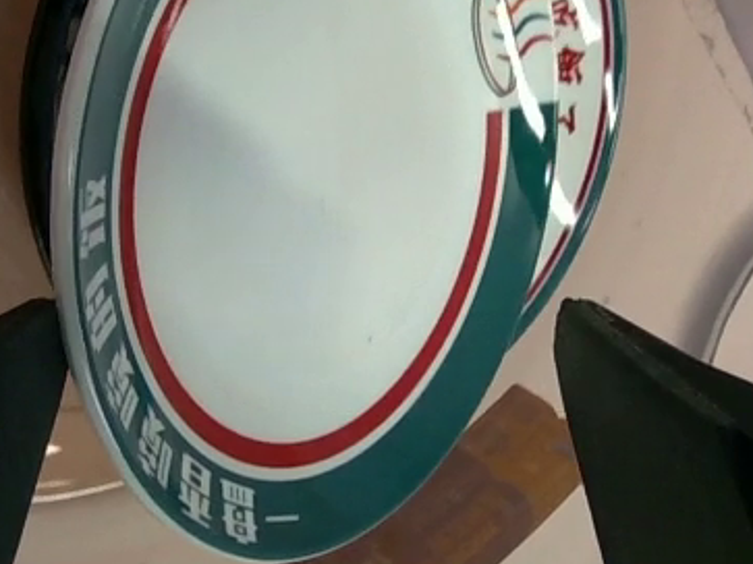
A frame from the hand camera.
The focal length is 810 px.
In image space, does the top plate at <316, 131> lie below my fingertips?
no
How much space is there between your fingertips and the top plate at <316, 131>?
9.2 centimetres
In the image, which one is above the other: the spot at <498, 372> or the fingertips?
the fingertips
